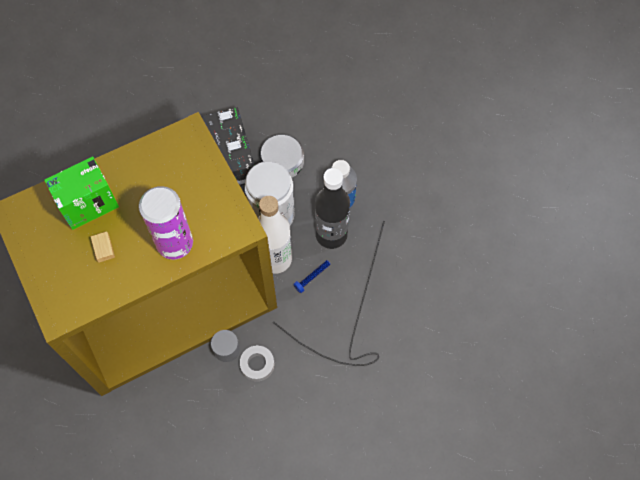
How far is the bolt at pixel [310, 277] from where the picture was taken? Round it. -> Approximately 5 ft
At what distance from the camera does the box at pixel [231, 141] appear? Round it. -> Approximately 5 ft
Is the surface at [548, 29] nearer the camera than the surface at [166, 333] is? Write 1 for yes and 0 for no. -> 0
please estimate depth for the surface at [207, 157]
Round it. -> Approximately 4 ft
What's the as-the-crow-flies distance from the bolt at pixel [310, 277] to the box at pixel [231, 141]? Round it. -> Approximately 1 ft
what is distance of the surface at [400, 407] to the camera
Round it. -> Approximately 5 ft
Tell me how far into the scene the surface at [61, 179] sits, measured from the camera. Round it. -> Approximately 4 ft
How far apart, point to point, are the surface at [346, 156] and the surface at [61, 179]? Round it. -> Approximately 2 ft
